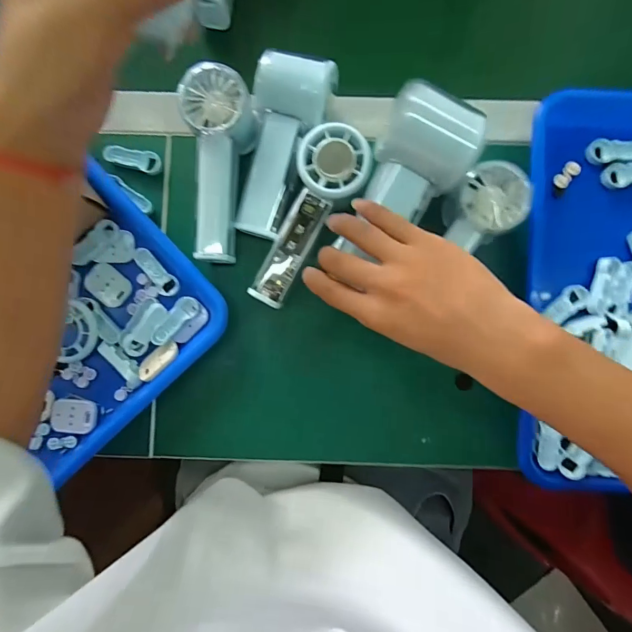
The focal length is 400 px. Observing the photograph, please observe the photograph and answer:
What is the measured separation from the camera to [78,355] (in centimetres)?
35.5

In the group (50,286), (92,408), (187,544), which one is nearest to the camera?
(50,286)

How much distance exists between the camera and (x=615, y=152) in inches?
13.46

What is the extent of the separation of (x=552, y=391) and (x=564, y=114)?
0.251 m

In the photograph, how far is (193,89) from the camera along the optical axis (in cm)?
31.6

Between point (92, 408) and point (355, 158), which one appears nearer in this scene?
point (355, 158)

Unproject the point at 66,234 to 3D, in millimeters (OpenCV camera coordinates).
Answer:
(-146, -47, 233)

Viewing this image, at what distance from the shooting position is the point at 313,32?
21.96 inches

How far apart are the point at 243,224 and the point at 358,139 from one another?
0.387 feet

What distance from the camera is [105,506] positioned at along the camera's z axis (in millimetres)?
959

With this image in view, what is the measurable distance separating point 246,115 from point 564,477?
0.405 meters

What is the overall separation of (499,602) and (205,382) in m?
0.273

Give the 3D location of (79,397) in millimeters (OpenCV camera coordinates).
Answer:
(-213, 73, 359)

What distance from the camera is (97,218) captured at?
1.156ft

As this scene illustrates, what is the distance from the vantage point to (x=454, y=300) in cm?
22.3

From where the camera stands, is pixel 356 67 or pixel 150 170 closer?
pixel 150 170

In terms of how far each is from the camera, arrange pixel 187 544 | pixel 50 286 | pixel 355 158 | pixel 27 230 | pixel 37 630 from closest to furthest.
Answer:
1. pixel 37 630
2. pixel 27 230
3. pixel 50 286
4. pixel 187 544
5. pixel 355 158

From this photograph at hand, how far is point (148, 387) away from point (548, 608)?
1.236 meters

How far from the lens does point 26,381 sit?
25.5 centimetres

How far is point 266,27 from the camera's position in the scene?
0.406 m

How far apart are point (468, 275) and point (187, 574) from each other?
25.0 cm

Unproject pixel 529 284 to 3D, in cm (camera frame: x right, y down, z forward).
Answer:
(17.7, -2.6, 33.1)

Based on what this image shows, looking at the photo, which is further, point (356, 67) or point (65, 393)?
point (356, 67)
